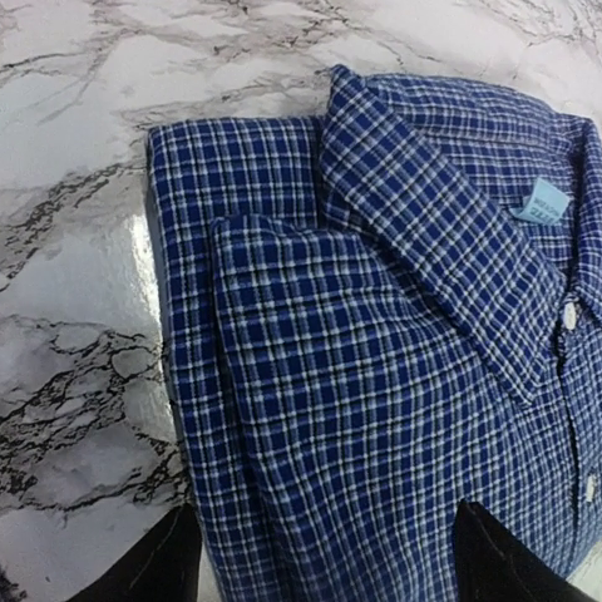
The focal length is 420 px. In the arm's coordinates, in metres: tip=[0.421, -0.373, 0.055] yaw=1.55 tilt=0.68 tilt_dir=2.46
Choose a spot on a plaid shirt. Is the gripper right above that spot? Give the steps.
Plaid shirt: pixel (396, 350)
Going straight down, the gripper lands at: (315, 520)
Gap right in the picture: about 0.024 m
Gap up in the picture: about 0.044 m
Picture right, in the arm's axes = (cos(yaw), sin(yaw)) = (cos(1.55), sin(1.55)) = (0.021, 1.000)
Picture up, in the arm's axes = (-sin(yaw), cos(yaw)) = (-1.000, 0.021)
Move = gap right * picture right + gap up * picture up = 0.024 * (0.021, 1.000) + 0.044 * (-1.000, 0.021) = (-0.043, 0.025) m
Goal = tip + move = (0.421, -0.373) + (-0.043, 0.025) = (0.378, -0.348) m
Distance to move = sqrt((-0.043)^2 + 0.025^2) = 0.050 m
Lined up (within 0.02 m)? 0.050 >= 0.02, so no
